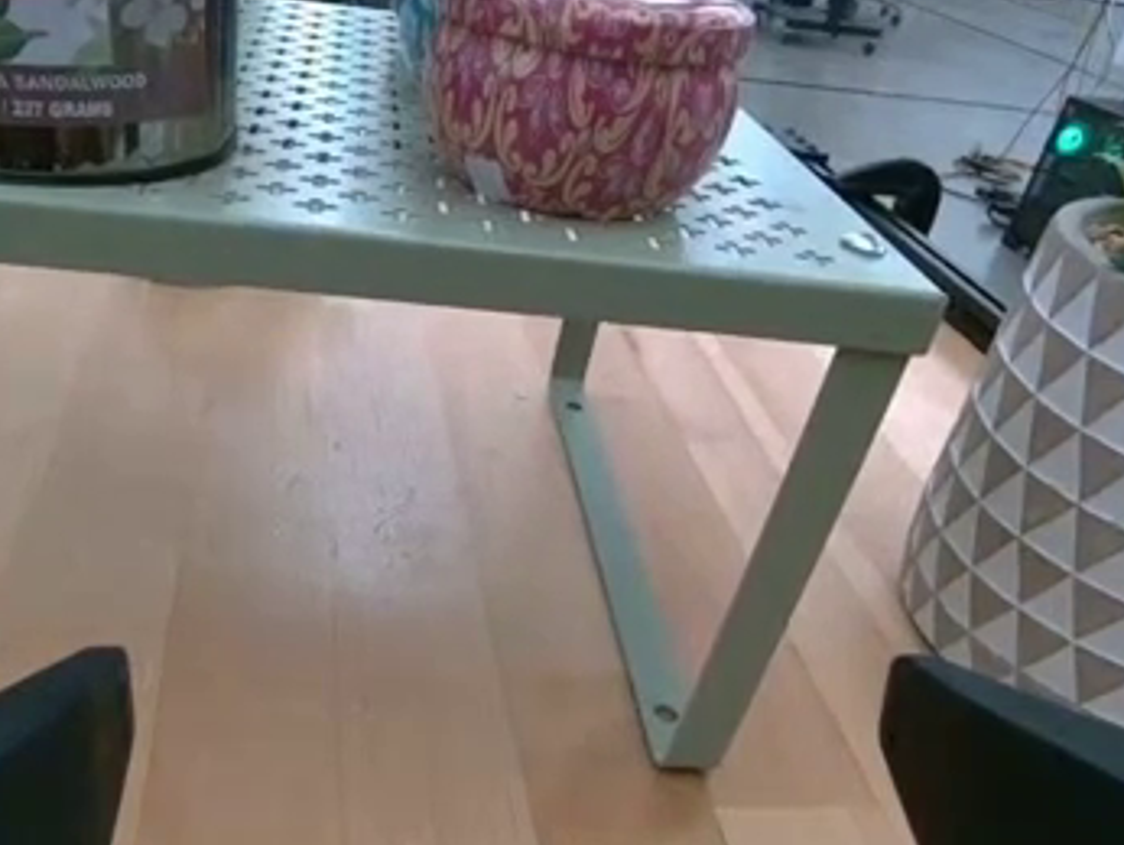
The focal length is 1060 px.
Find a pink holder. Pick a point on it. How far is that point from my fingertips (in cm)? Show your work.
Where the fingertips would meet: at (528, 710), depth: about 10.9 cm
Pink holder: at (589, 53), depth: about 18.4 cm
Forward = object depth - fingertip depth = 18.4 - 10.9 = 7.5 cm
Right of the fingertips: about 1.8 cm
Down from the fingertips: about -10.2 cm
Distance = sqrt(forward^2 + right^2 + down^2) = sqrt(7.5^2 + 1.8^2 + (-10.2)^2) = 12.8 cm
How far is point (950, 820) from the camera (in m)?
0.096
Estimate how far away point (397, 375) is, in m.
0.431
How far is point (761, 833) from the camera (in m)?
0.260
